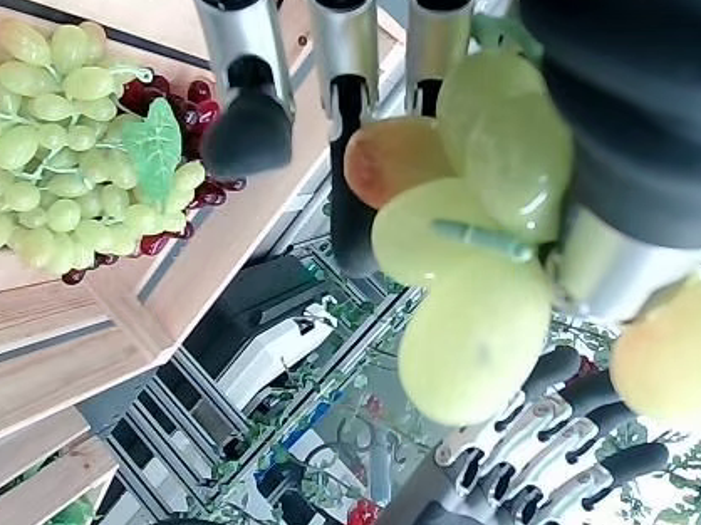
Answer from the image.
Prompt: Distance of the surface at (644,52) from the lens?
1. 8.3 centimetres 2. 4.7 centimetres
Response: 2. 4.7 centimetres

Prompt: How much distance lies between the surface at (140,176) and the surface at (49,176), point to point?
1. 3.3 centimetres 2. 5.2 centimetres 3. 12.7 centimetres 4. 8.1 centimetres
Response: 2. 5.2 centimetres

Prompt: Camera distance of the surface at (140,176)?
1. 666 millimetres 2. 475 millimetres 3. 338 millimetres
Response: 3. 338 millimetres

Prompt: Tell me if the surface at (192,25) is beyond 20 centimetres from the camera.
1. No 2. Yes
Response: 2. Yes

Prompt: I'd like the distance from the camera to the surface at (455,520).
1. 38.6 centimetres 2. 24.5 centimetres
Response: 2. 24.5 centimetres

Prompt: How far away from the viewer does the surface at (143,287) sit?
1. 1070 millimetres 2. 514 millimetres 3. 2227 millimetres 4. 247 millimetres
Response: 2. 514 millimetres

